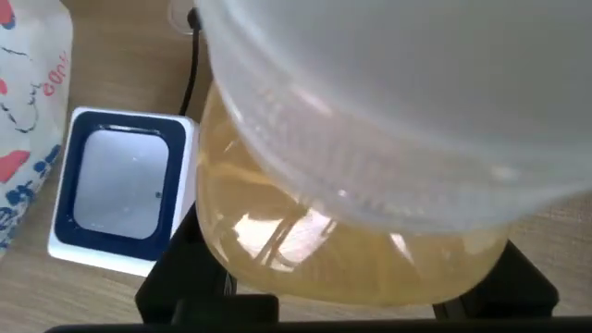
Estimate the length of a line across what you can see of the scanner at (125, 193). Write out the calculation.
Physical size ≈ 9.8 cm
Opposite edges: (112, 269), (140, 113)
Size in the image = √((140 - 112)² + (269 - 113)²) = 158 px
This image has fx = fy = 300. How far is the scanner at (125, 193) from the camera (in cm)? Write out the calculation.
Distance from the camera = focal length · physical size / size in the image = 300 · 9.8 / 158 = 18.6 cm
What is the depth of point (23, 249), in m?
0.25
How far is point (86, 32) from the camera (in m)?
0.31
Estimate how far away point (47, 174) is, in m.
0.26
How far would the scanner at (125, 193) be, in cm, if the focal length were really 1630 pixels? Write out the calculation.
Distance from the camera = focal length · physical size / size in the image = 1630 · 9.8 / 158 = 101.1 cm
